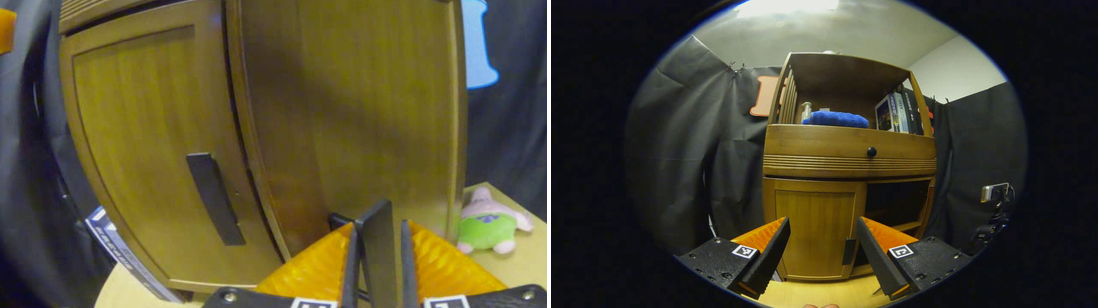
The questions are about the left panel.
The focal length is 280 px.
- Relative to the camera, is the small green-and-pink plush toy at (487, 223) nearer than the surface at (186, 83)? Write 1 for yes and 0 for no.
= 0
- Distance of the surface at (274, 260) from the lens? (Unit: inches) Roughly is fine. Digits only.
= 16
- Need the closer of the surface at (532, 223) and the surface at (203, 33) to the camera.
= surface at (203, 33)
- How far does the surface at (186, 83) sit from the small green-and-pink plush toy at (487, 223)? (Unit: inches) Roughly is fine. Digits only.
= 24
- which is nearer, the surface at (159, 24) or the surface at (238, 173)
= surface at (159, 24)
